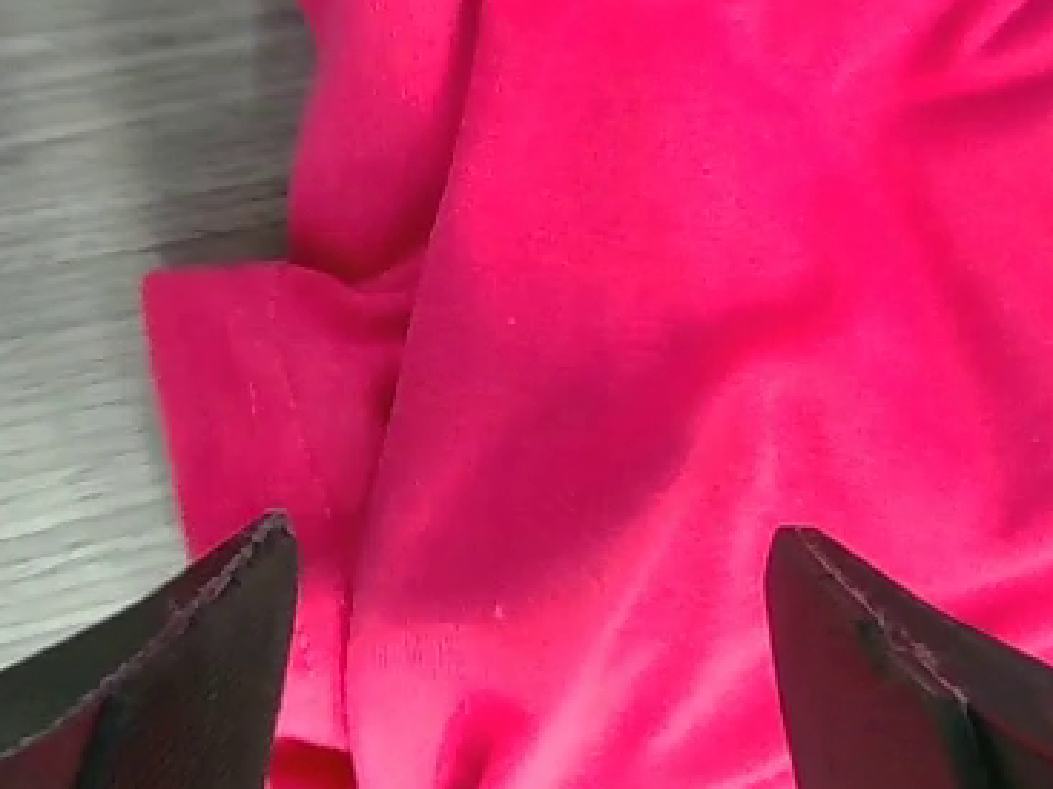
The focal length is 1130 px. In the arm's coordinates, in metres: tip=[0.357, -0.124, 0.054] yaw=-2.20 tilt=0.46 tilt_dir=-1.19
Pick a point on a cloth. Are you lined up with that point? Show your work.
Cloth: pixel (916, 133)
Going straight down, the gripper lands at: (539, 537)
Error right in the image ≈ 0.054 m
Error up in the image ≈ 0.048 m
Image right, in the arm's axes = (cos(yaw), sin(yaw)) = (cos(-2.20), sin(-2.20)) = (-0.589, -0.808)
Image up, in the arm's axes = (-sin(yaw), cos(yaw)) = (0.808, -0.589)
Move = error right × image right + error up × image up = 0.054 × (-0.589, -0.808) + 0.048 × (0.808, -0.589) = (0.007, -0.072) m
Goal = tip + move = (0.357, -0.124) + (0.007, -0.072) = (0.364, -0.196) m
Length of the move = √(0.007² + (-0.072)²) = 0.072 m
Lined up (within 0.02 m)? 0.072 ≥ 0.02, so no
